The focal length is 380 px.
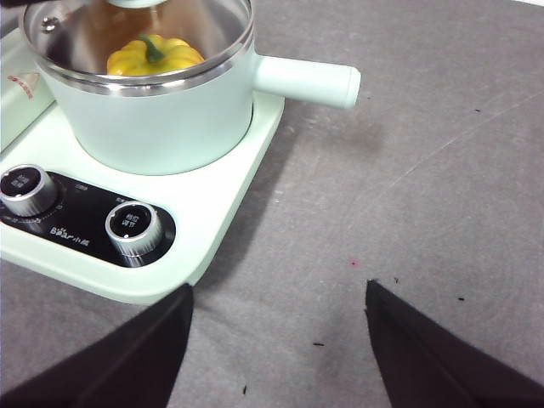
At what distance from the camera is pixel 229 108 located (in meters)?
0.286

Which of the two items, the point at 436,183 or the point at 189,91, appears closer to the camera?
the point at 189,91

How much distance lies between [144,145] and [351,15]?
42.3cm

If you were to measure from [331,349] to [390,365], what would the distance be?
0.666ft

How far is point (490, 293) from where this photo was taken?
0.325 m

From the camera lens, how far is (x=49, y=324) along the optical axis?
0.941 ft

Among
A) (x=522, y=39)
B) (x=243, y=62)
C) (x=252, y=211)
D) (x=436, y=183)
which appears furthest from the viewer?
(x=522, y=39)

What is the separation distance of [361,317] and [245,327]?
93 millimetres

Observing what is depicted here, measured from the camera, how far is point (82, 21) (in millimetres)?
297

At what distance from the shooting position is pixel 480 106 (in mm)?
463

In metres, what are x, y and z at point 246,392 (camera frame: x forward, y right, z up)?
(0.271, -0.022, -0.134)

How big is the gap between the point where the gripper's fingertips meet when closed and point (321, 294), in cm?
20.1

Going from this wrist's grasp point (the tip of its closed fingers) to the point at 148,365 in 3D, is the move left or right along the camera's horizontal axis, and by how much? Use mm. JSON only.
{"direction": "left", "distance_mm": 31}

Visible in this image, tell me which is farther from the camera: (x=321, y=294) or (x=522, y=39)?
(x=522, y=39)

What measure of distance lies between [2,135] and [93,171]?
7.5 cm

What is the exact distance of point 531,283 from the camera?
0.333 m

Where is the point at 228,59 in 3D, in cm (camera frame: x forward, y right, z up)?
(25.4, -3.3, 9.5)

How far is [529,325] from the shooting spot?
1.020 ft

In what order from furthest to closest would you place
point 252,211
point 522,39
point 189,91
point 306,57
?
point 522,39 → point 306,57 → point 252,211 → point 189,91

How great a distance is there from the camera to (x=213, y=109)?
0.893 ft

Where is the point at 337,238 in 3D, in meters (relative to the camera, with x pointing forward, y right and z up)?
(0.347, 0.053, -0.032)

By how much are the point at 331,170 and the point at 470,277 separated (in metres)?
0.161

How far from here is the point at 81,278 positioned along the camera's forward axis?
0.252 metres

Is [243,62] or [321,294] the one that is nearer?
[243,62]

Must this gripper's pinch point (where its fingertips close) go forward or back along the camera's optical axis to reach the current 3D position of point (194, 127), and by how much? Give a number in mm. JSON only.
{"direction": "forward", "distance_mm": 150}

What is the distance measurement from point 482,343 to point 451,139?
22.4 cm

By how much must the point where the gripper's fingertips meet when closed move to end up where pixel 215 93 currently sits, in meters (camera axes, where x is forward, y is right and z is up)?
(0.140, -0.044, 0.104)
